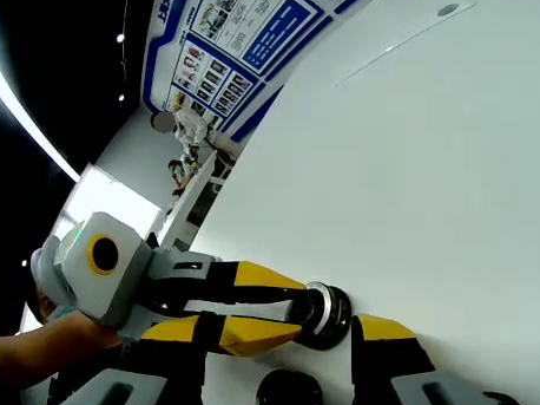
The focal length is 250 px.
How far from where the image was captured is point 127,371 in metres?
0.05

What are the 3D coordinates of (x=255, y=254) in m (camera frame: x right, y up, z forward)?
(-0.018, -0.063, 0.300)

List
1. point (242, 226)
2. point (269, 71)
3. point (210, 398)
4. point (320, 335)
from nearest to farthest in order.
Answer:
point (320, 335) < point (210, 398) < point (242, 226) < point (269, 71)

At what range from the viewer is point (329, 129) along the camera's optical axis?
1.053 ft

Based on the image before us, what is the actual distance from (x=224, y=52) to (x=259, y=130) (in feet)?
7.35

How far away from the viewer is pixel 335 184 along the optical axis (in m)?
0.23

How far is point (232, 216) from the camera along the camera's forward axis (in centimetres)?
48.1

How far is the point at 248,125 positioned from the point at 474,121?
138.61 inches

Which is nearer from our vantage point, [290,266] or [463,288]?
[463,288]

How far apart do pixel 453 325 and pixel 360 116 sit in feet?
0.80

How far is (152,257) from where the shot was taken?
0.19 metres

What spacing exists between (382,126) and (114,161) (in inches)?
176.69

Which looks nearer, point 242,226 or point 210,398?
point 210,398

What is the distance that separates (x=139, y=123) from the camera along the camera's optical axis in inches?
155.19

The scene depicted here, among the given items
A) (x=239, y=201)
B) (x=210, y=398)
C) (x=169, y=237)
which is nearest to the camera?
(x=210, y=398)

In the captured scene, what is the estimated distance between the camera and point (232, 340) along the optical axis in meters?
0.12

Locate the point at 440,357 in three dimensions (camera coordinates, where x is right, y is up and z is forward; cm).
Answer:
(7.5, -6.9, 7.5)

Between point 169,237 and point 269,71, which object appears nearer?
point 169,237

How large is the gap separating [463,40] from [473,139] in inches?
5.83

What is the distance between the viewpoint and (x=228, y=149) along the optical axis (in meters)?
2.25

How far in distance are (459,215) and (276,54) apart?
2.59 m

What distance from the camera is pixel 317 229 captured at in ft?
0.72

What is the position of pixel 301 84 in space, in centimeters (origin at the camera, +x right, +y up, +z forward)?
(8.7, 33.7, 65.5)
